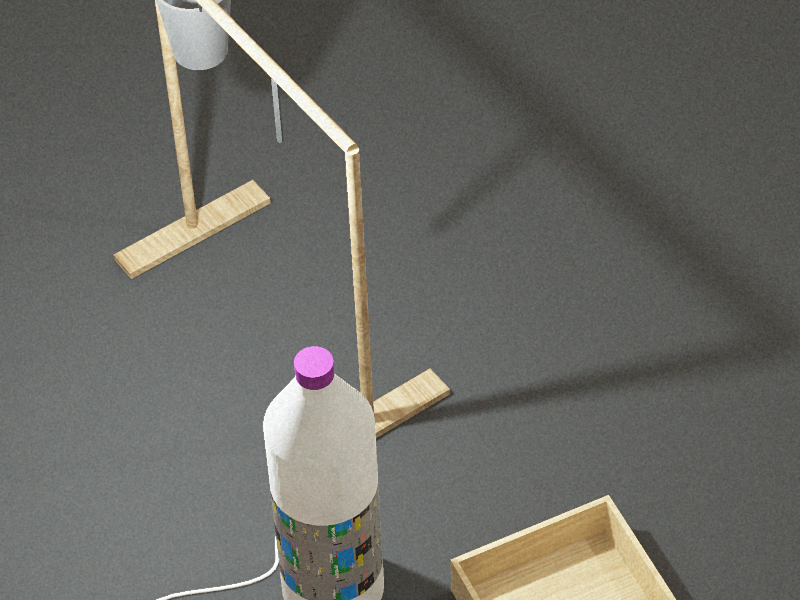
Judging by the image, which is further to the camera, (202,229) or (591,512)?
(202,229)

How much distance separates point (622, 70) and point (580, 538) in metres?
0.578

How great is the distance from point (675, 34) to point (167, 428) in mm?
699

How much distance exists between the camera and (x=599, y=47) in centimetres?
253.7

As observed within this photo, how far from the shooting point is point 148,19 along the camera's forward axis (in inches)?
101.61

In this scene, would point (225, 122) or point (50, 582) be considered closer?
point (50, 582)

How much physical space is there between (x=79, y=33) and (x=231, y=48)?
0.161 m

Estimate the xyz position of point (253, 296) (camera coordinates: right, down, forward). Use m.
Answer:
(-0.138, -0.003, 2.337)

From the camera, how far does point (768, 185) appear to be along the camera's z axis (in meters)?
2.409

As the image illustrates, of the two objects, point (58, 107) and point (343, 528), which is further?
point (58, 107)

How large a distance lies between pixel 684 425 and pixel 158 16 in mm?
594

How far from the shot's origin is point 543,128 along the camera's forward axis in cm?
246.6

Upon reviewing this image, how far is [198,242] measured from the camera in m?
2.379

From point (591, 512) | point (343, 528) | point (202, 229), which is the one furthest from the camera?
point (202, 229)

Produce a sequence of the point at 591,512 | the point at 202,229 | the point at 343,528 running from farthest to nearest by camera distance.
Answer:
the point at 202,229, the point at 591,512, the point at 343,528

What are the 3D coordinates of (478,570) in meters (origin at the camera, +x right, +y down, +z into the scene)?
(0.067, 0.230, 2.109)

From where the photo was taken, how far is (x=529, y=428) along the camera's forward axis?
2230mm

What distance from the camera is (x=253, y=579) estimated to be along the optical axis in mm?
2131

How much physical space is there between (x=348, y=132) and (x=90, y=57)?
11.42 inches

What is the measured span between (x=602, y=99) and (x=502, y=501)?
1.649 ft

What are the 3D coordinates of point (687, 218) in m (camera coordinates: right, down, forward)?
(0.277, -0.079, 2.385)

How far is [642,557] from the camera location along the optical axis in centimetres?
208.2

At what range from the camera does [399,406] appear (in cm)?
223.4
